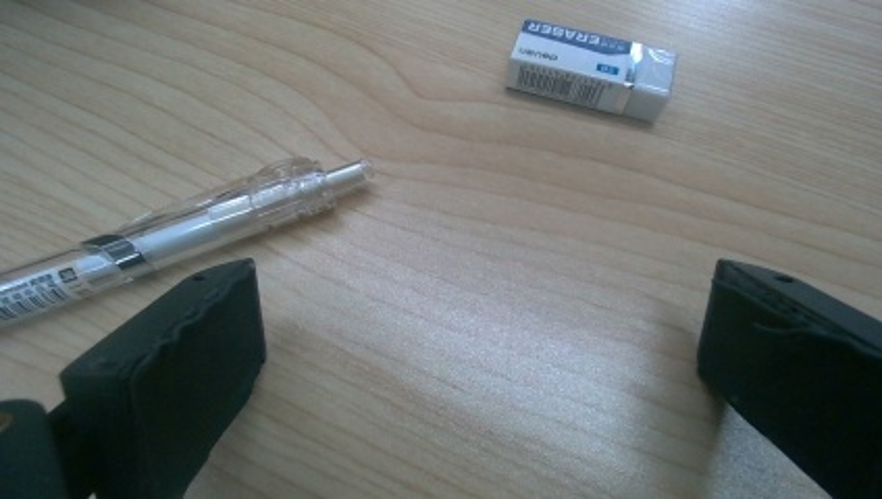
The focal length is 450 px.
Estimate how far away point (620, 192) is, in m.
0.116
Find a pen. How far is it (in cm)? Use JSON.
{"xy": [290, 192], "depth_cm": 10.5}
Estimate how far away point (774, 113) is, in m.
0.128
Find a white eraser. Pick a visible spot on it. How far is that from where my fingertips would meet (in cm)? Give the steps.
Where the fingertips would meet: at (475, 275), depth ≈ 11.2 cm
White eraser: at (604, 73), depth ≈ 12.0 cm
Forward = object depth - fingertip depth = 12.0 - 11.2 = 0.8 cm
Right of the fingertips ≈ 3.5 cm
Down from the fingertips ≈ -5.3 cm
Straight-line distance = sqrt(forward^2 + right^2 + down^2) = sqrt(0.8^2 + 3.5^2 + (-5.3)^2) = 6.4 cm
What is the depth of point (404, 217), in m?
0.113
